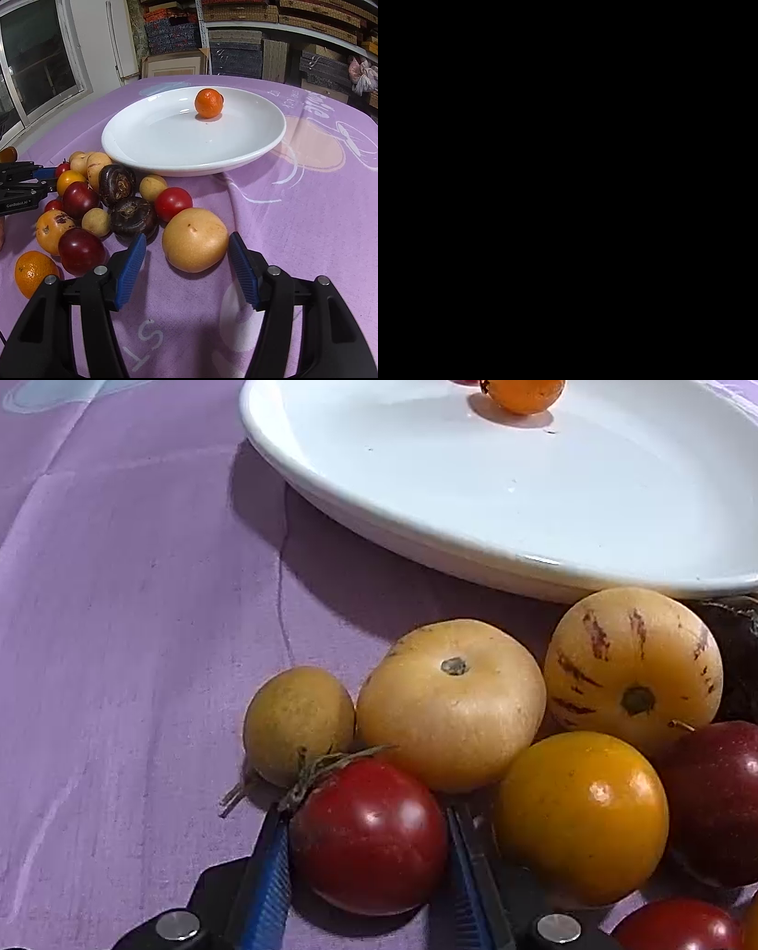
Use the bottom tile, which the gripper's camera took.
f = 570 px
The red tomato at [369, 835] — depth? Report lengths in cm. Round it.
The range from the camera to the red tomato at [369, 835] is 10 cm.
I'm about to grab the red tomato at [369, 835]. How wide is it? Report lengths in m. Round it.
The estimated width of the red tomato at [369, 835] is 0.03 m.
